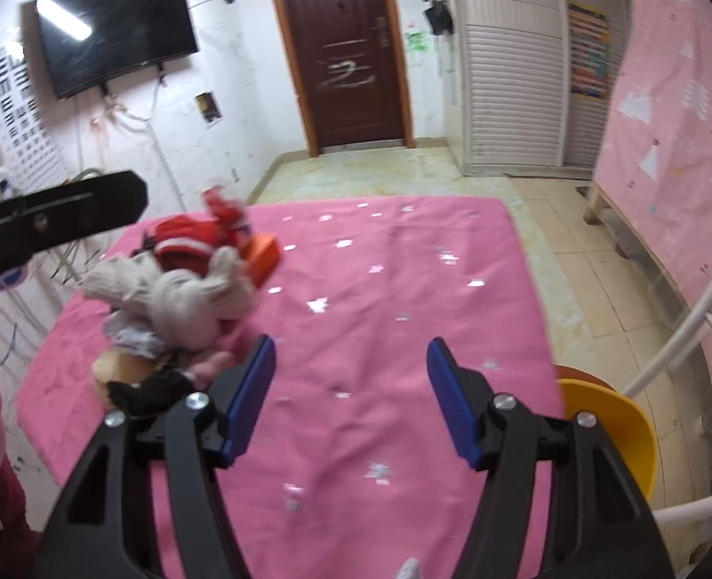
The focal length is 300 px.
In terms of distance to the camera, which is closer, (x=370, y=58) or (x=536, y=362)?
(x=536, y=362)

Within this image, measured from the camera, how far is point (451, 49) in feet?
4.284

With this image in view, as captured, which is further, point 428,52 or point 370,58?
point 370,58

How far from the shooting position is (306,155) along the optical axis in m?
2.410

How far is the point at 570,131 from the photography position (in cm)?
144.1

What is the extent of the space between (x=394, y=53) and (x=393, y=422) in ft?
7.965

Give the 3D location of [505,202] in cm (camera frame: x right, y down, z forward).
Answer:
(88.7, -50.1, 155.6)

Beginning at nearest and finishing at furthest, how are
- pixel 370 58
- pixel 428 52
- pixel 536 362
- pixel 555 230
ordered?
pixel 536 362 < pixel 555 230 < pixel 428 52 < pixel 370 58

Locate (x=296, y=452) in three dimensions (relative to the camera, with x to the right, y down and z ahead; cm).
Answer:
(-3.4, 9.6, 15.5)

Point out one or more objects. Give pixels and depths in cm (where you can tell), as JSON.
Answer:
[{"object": "dark door", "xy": [346, 52], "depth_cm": 177.6}, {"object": "TV", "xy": [117, 23]}, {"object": "orange box", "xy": [263, 257], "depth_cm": 26.4}, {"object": "crumpled white rag", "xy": [185, 301], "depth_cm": 17.4}, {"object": "black scrap", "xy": [151, 388], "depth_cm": 15.3}, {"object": "red wrapper", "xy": [190, 242], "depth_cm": 21.8}]

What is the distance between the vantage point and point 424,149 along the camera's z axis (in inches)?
86.57

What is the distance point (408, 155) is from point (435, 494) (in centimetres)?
237.3

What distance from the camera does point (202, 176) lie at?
139.3 cm

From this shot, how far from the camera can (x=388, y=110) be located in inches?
83.31

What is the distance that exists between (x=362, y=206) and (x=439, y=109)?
2246mm

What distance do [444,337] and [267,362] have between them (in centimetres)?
13.2

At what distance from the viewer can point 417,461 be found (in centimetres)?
14.5

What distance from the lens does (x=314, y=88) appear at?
2002 millimetres
